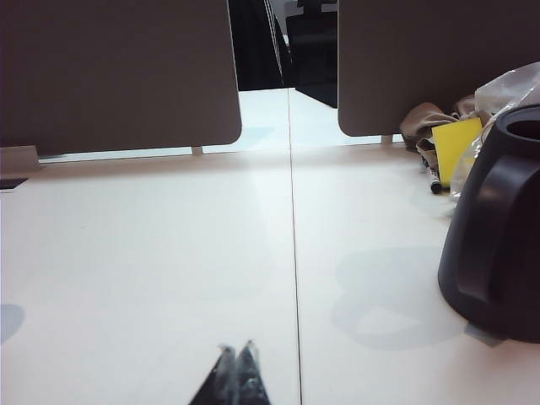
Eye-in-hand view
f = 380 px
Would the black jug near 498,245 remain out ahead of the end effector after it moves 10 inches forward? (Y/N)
N.

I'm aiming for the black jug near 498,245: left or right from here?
Right.

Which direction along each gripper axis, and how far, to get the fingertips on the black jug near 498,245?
Right: 6.6 inches, down: 3.6 inches, forward: 6.4 inches.

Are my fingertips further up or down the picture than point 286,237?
Down.

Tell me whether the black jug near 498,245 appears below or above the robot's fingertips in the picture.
Above.

